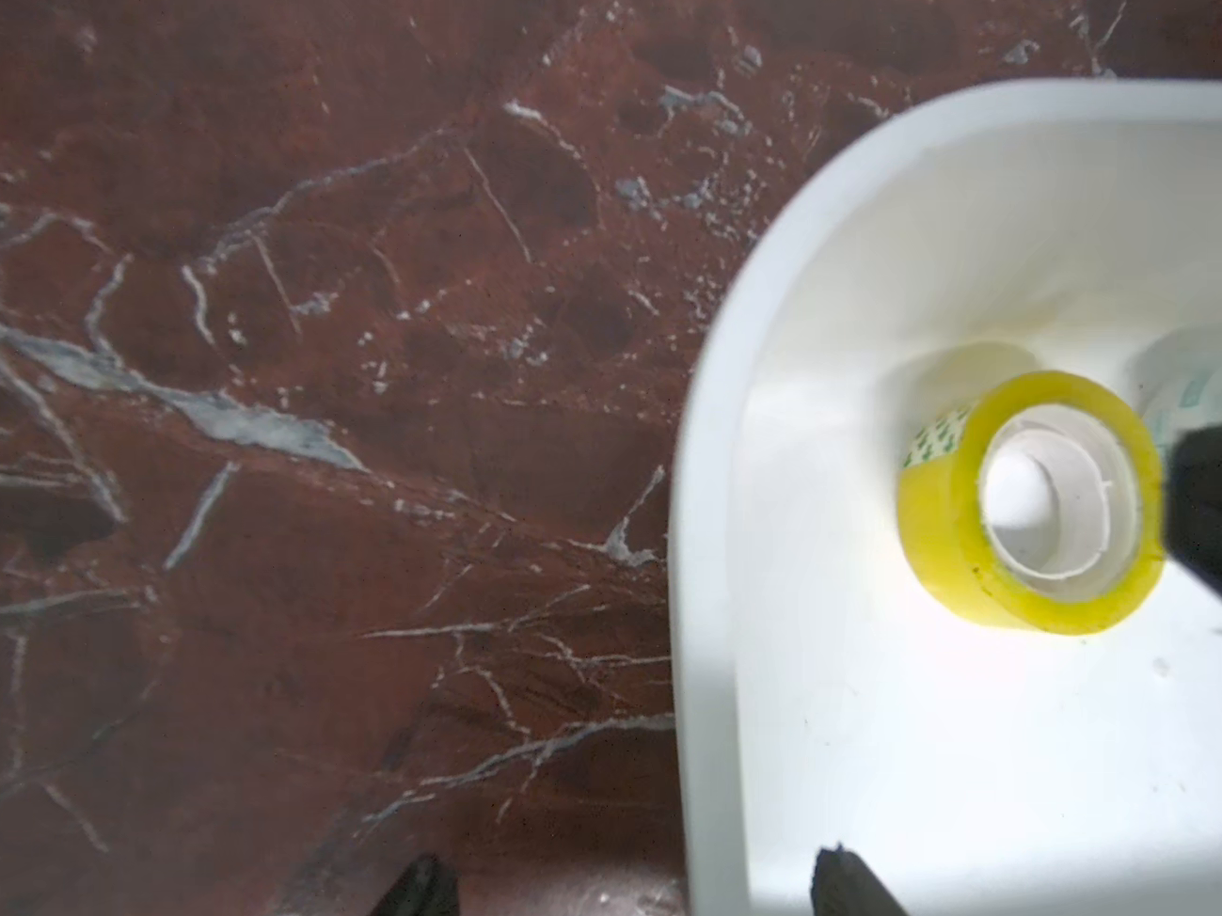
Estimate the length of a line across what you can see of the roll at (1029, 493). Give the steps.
Real size ≈ 4.6 cm
Endpoints: (1027, 375), (1032, 628)
Size in the image = √((1032 - 1027)² + (628 - 375)²) = 253 px
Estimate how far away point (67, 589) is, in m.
0.116
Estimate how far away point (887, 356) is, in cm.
13.4
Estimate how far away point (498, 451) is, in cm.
12.8
